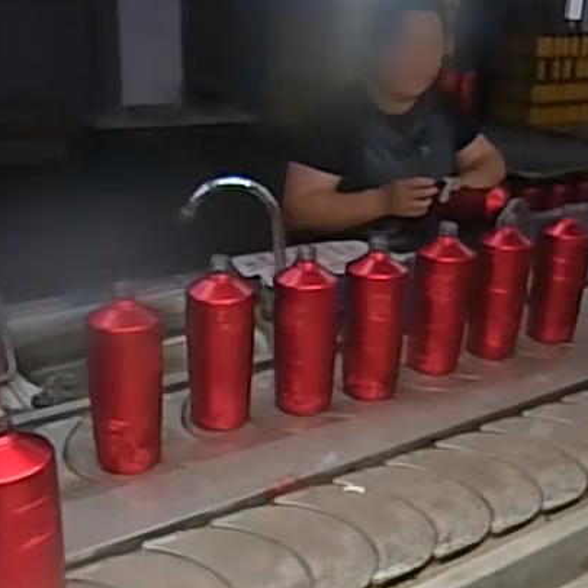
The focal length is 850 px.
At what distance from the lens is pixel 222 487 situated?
0.900m

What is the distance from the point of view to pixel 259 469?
939 millimetres

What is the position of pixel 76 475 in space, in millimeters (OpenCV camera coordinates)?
(-248, 207, 965)

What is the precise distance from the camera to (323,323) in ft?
3.545

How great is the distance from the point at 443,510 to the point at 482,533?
56 millimetres

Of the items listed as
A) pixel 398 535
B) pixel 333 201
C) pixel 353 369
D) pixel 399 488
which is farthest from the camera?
pixel 333 201

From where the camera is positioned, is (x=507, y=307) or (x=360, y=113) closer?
(x=507, y=307)

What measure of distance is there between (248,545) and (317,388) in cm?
29.9

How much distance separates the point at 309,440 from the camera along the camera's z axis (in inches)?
39.61

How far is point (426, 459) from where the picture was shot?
99.1cm

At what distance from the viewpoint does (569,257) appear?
1301 mm

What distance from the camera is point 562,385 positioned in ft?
3.872

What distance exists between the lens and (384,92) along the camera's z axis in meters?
1.993

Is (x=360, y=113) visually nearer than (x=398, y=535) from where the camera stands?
No

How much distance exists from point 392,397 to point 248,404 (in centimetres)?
20.3

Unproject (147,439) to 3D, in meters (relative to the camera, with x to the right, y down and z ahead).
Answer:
(-0.166, 0.165, 0.962)

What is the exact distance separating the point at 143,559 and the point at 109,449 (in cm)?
17.3

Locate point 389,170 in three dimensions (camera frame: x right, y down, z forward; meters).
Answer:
(0.221, -0.283, 1.972)

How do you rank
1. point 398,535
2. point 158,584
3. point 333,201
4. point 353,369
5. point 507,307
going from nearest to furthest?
point 158,584, point 398,535, point 353,369, point 507,307, point 333,201

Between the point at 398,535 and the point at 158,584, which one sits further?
the point at 398,535

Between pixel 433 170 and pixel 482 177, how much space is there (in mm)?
198

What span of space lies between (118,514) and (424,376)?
0.524 metres

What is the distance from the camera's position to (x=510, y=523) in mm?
868
